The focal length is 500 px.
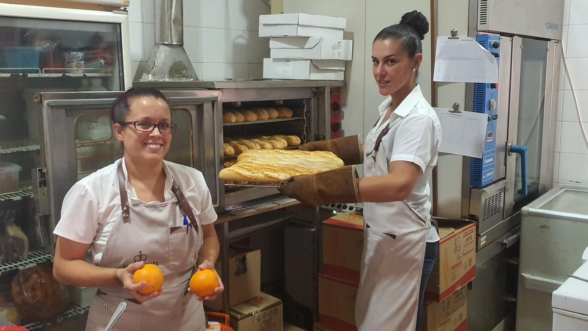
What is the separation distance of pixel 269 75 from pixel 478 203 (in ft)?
4.98

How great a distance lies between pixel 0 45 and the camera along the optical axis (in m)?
2.11

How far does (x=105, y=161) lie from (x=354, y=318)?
1.59 metres

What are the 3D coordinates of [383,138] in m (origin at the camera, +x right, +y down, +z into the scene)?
(0.36, -0.11, 2.05)

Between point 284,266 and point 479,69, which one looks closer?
point 479,69

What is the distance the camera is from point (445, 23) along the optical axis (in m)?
2.73

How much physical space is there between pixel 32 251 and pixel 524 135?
2876mm

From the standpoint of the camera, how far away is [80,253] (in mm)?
1607

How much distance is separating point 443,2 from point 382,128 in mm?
1056

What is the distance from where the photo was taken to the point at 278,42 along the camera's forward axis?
3211mm

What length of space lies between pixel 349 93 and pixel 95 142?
1648 mm

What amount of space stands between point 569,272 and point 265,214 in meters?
1.81

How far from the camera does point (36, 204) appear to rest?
1955 millimetres

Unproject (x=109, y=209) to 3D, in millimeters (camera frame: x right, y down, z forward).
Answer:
(-591, 140, 1616)

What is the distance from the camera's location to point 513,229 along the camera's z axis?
10.7 feet

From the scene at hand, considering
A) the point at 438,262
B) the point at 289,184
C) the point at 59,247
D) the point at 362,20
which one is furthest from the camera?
the point at 362,20

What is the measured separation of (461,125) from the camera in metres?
2.69

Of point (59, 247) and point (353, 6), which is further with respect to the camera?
point (353, 6)

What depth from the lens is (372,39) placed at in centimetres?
312

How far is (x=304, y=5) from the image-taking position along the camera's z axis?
3416mm

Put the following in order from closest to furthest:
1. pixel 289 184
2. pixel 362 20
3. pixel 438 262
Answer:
pixel 289 184, pixel 438 262, pixel 362 20

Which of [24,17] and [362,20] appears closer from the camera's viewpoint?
[24,17]

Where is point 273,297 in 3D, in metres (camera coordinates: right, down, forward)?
(-0.13, 0.79, 3.03)
